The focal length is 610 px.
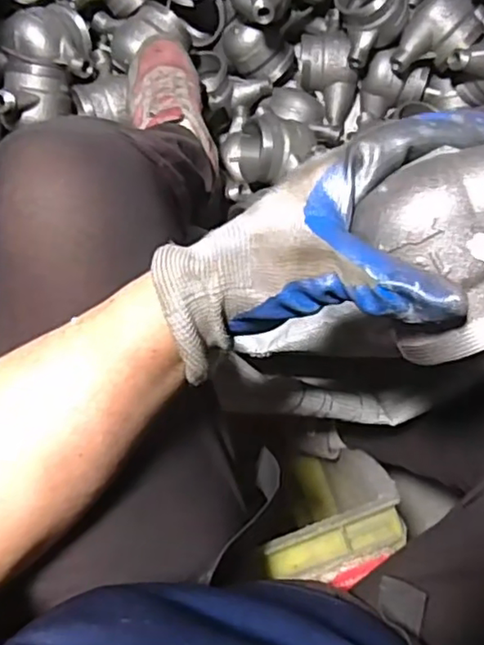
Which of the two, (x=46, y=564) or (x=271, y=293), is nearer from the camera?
(x=271, y=293)

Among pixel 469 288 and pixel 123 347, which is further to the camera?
pixel 123 347

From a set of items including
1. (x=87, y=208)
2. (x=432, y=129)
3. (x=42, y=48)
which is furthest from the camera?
(x=42, y=48)

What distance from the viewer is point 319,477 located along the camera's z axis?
93.3cm

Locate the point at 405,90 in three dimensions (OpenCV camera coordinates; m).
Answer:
(0.221, -0.313, 0.805)

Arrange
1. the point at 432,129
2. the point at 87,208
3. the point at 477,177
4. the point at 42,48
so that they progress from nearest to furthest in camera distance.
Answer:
1. the point at 477,177
2. the point at 432,129
3. the point at 87,208
4. the point at 42,48

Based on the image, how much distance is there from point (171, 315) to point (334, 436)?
1.738 feet

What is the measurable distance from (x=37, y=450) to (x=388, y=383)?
1.274ft

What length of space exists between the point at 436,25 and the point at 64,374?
677mm

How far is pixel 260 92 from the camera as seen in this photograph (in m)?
0.810

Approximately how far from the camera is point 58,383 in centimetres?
28.3

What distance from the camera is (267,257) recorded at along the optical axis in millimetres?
258

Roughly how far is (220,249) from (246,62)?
62.9 cm

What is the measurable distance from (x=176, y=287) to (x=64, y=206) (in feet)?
0.258

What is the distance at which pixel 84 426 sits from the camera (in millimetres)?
284

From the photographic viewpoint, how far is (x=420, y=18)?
74.7 centimetres

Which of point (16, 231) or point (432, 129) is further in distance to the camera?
point (16, 231)

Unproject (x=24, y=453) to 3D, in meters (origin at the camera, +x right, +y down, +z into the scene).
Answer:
(-0.095, 0.058, 0.279)

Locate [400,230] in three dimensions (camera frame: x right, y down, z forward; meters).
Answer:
(0.066, -0.039, 0.252)

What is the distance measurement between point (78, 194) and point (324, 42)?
0.605 metres

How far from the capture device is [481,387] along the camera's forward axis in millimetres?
566

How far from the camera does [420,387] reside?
585mm

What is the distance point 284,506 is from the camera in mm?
937
